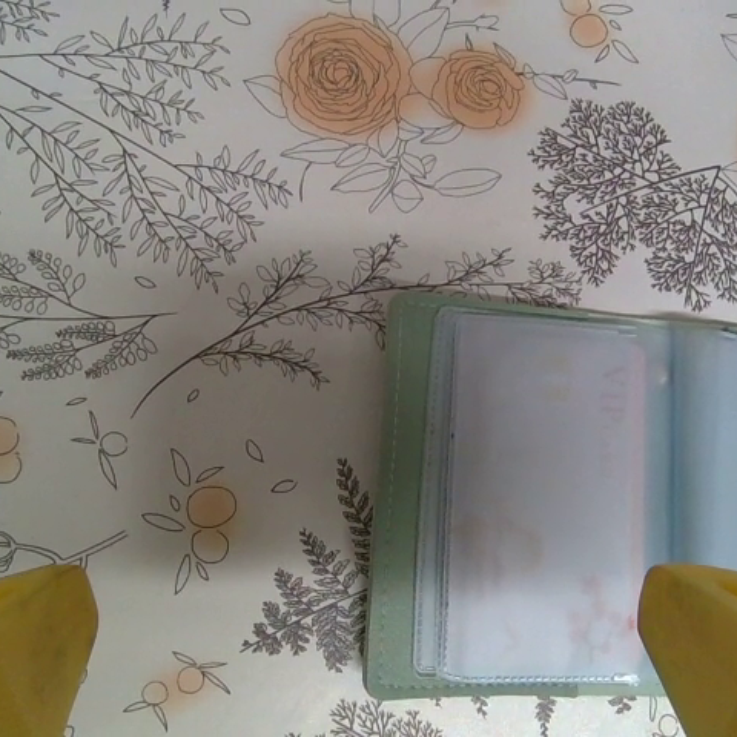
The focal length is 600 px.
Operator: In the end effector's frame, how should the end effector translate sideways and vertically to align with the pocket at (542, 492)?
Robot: It's 42 mm right and 26 mm down in the gripper's frame.
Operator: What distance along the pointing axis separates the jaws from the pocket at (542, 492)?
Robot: Roughly 59 mm.
